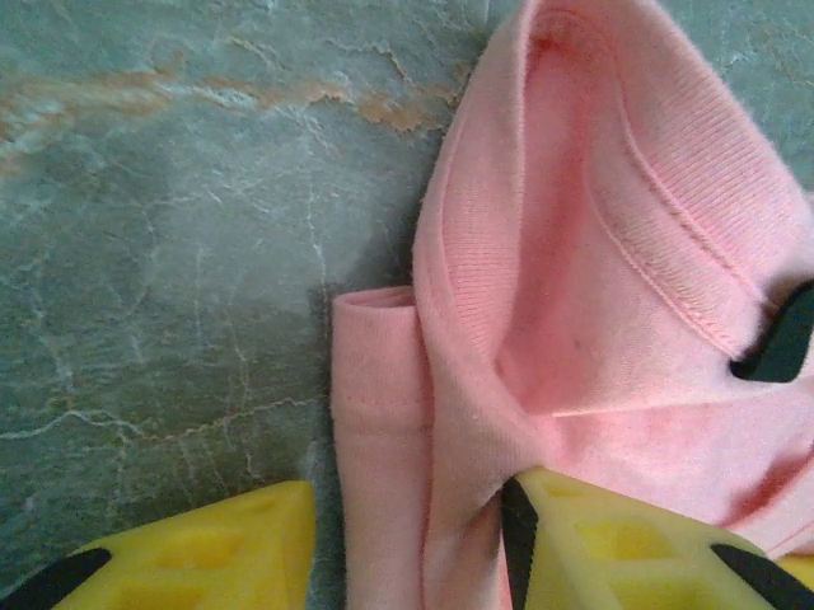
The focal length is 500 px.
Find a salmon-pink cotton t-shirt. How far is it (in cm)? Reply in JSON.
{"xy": [614, 240], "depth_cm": 8.1}
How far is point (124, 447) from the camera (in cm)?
7.7
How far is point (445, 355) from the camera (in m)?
0.08
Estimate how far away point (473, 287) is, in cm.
8.8
